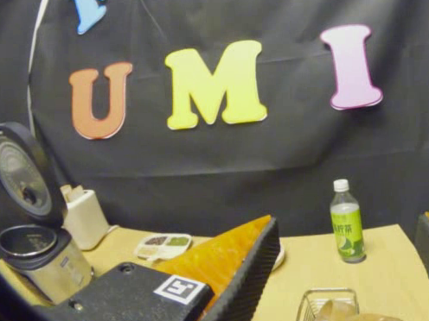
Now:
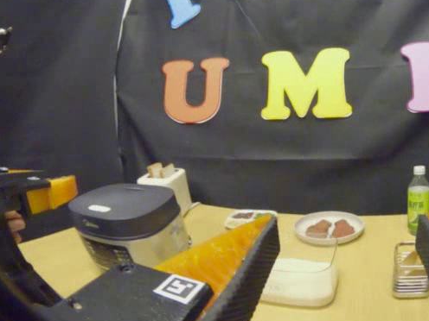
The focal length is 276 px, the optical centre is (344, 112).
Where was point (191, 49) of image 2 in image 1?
[97, 56]
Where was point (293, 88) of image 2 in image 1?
[199, 90]
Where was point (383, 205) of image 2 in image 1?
[314, 223]
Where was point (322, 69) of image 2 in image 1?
[230, 66]
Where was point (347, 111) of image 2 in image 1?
[261, 114]
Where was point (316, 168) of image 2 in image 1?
[233, 183]
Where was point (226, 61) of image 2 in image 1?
[129, 66]
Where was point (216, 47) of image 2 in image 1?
[121, 50]
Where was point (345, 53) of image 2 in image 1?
[256, 45]
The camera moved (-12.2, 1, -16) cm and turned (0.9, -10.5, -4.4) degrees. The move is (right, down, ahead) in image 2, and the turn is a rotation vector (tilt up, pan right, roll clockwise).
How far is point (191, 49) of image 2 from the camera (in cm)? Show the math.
Match in image 1: (97, 56)
Lens distortion: too large to triangulate
Depth by eye ≈ 104.9 cm
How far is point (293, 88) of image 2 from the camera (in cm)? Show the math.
Match in image 1: (199, 90)
Lens distortion: too large to triangulate
Depth by eye ≈ 107.2 cm
